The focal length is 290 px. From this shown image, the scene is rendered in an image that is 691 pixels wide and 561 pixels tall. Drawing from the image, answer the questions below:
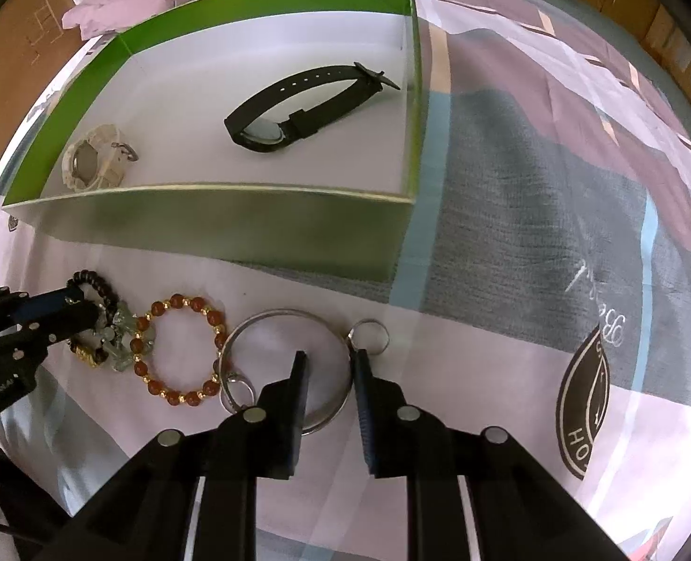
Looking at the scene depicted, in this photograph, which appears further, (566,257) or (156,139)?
(156,139)

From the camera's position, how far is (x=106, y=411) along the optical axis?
0.393 feet

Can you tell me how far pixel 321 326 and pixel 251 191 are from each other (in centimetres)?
7.6

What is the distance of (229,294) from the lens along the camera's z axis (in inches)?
5.33

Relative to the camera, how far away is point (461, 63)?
0.165 metres

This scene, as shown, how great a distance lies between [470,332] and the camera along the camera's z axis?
0.125m

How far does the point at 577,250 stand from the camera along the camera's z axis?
0.353 ft

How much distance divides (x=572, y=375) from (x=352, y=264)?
114 millimetres

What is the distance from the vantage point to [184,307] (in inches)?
5.30

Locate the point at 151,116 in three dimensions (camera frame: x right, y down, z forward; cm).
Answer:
(-16.4, -14.3, 17.8)

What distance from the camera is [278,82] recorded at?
129mm

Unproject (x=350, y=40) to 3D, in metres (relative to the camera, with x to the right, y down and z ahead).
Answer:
(0.007, -0.197, 0.177)

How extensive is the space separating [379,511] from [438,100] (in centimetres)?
24.2

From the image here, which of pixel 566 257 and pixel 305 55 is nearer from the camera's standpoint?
pixel 566 257

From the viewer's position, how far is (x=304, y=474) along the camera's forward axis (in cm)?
11.1

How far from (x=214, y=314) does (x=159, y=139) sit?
152mm

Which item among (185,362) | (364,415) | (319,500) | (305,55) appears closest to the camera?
(364,415)

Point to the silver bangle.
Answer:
(285, 364)
